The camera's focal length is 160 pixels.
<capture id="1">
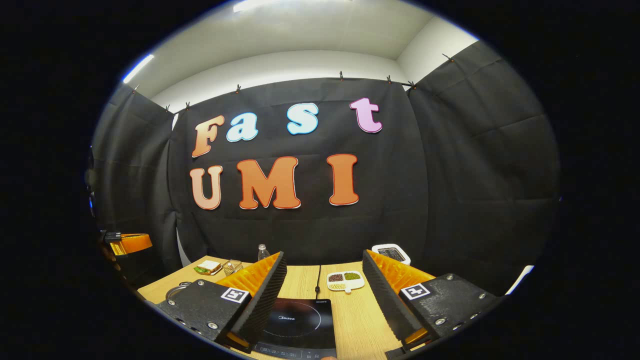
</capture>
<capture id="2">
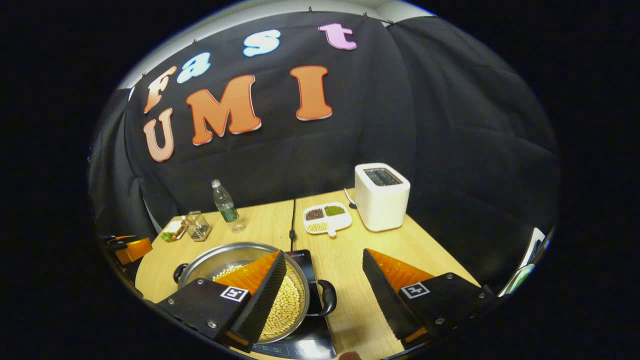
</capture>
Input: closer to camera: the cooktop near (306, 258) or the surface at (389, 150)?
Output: The cooktop near (306, 258)
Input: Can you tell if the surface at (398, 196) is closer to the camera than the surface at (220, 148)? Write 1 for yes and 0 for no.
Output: 1
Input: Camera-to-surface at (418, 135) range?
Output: 720mm
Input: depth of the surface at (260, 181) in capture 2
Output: 704mm
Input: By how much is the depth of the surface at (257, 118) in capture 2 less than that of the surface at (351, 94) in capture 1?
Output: 295mm
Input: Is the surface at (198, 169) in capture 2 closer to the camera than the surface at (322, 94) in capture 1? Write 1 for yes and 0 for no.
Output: 1
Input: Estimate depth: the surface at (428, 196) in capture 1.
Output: 847mm
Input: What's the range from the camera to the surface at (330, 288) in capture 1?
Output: 511mm
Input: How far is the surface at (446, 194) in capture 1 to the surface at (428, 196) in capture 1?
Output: 139mm
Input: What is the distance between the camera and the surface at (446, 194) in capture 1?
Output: 722mm
